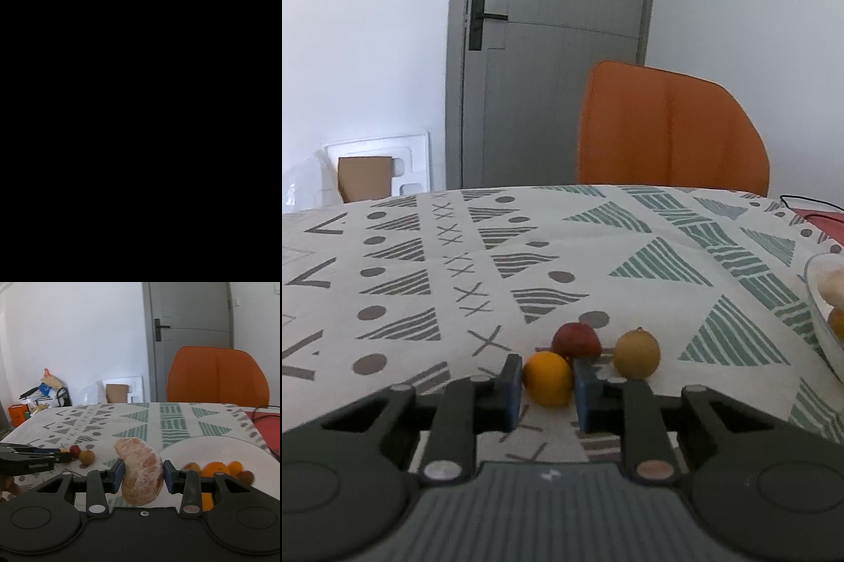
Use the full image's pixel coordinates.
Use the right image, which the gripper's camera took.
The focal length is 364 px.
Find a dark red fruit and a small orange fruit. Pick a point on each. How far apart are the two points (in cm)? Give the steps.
Dark red fruit: at (575, 339), depth ~ 16.4 cm
Small orange fruit: at (547, 378), depth ~ 13.8 cm
Difference in the image plane ~ 1.7 cm
Depth difference = 16.4 - 13.8 = 2.6 cm
Straight-line distance = sqrt(difference in the image plane**2 + depth difference**2) = sqrt(1.7**2 + 2.6**2) = 3.1 cm
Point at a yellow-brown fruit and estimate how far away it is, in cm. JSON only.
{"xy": [637, 354], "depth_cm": 17.2}
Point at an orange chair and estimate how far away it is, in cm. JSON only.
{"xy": [671, 128], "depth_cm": 67.2}
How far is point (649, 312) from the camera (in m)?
0.220
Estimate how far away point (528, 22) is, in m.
1.207
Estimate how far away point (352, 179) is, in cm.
130.9
